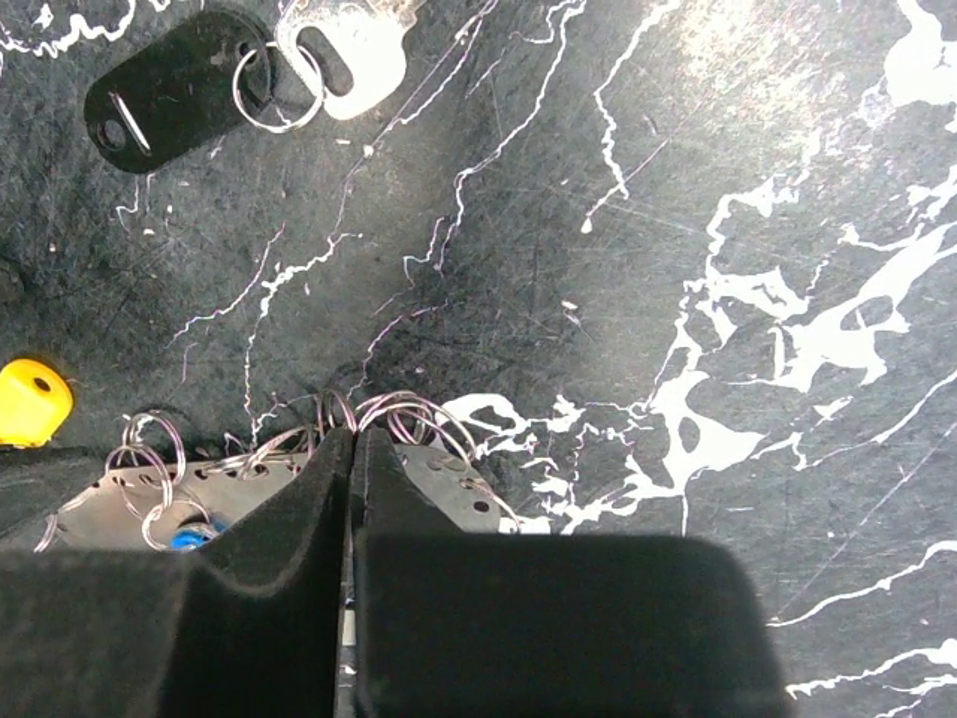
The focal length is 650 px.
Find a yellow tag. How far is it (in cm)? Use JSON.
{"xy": [20, 415], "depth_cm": 19.3}
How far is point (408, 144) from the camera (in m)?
0.132
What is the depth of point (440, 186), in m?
0.135
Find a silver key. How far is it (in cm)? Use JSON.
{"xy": [367, 56], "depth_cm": 12.5}
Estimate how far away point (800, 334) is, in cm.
13.3
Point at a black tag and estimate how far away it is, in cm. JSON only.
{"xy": [160, 108], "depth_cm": 13.7}
